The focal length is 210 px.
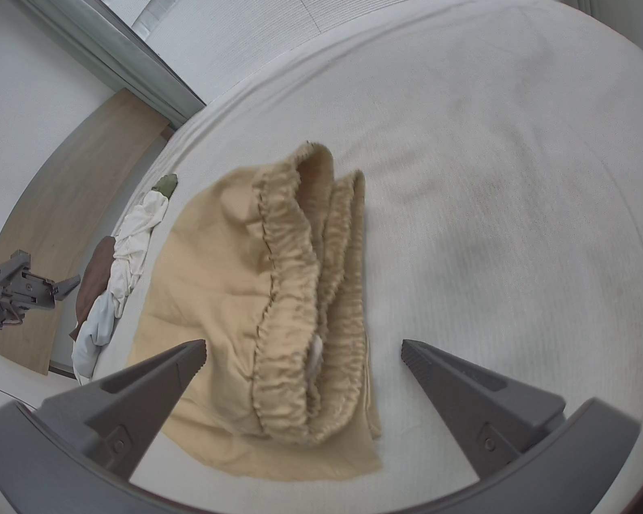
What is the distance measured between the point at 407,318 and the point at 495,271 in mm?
52

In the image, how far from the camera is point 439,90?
6.15 inches

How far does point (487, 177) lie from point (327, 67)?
1.227 feet

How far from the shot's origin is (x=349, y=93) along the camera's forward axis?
228 millimetres

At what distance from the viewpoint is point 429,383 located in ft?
0.236

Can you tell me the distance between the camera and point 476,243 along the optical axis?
3.94 inches

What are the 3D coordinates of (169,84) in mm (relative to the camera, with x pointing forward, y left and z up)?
(754, 831, 953)

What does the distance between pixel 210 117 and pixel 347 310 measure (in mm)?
854

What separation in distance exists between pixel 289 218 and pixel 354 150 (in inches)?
4.60

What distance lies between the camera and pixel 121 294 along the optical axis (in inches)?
12.12

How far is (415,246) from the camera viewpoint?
118 millimetres

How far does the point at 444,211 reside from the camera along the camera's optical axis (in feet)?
0.378

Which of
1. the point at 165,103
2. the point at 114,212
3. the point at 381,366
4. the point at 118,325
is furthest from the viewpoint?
the point at 165,103

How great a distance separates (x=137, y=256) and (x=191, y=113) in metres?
1.142

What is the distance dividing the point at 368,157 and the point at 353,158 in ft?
0.048

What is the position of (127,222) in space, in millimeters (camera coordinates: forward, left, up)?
(363, 447, 72)

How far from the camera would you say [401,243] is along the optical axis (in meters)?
0.123

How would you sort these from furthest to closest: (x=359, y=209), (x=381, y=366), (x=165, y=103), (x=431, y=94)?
(x=165, y=103)
(x=431, y=94)
(x=359, y=209)
(x=381, y=366)

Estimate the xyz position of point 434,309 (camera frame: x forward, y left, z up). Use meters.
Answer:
(0.100, -0.058, -0.027)

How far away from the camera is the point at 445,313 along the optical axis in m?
0.097

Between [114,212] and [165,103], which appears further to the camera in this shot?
[165,103]

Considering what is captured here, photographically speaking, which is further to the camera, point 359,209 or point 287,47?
point 287,47

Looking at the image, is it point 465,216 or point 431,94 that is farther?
point 431,94
